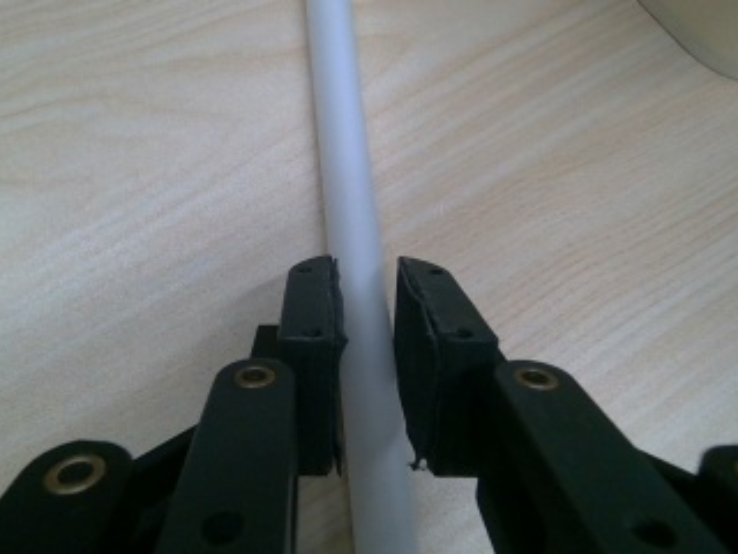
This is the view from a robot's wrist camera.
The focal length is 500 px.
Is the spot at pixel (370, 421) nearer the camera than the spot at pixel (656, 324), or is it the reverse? spot at pixel (370, 421)
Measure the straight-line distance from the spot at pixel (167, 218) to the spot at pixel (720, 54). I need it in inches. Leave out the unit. 7
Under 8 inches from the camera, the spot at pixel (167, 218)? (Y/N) Y.
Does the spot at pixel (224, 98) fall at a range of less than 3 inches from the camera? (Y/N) N.
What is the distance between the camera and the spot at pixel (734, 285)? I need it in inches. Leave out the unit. 5
